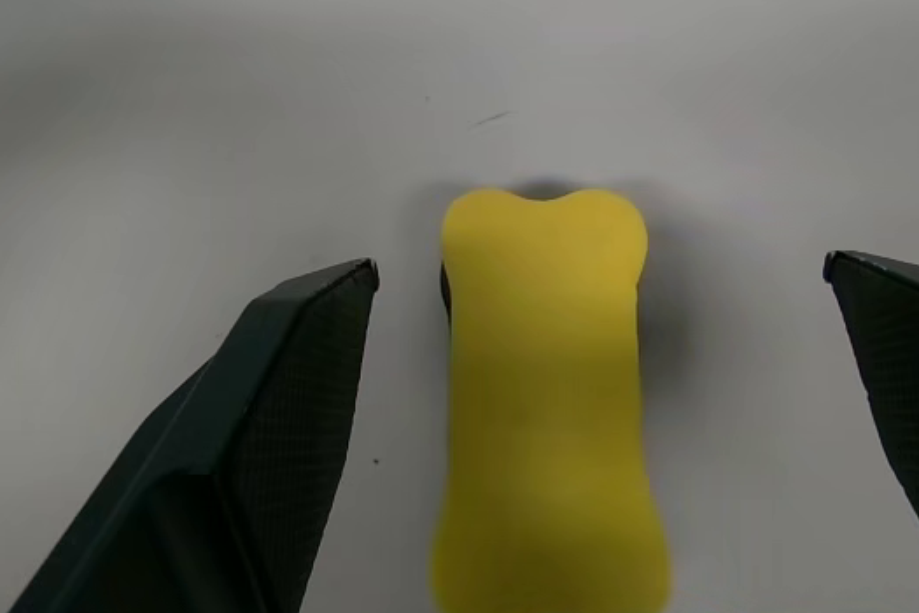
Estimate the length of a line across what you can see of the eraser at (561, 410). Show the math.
Real span ≈ 3.2 cm
Edges: (448, 410), (641, 410)
Span in the image = 641 - 448 = 193 px
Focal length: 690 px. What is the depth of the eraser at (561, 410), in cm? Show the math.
Distance from the camera = focal length * real span / span in the image = 690 * 3.2 / 193 = 11.4 cm
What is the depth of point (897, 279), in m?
0.085
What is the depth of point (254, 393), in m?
0.064
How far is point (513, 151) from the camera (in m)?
0.147
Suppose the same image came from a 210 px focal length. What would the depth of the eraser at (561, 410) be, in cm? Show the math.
Distance from the camera = focal length * real span / span in the image = 210 * 3.2 / 193 = 3.5 cm
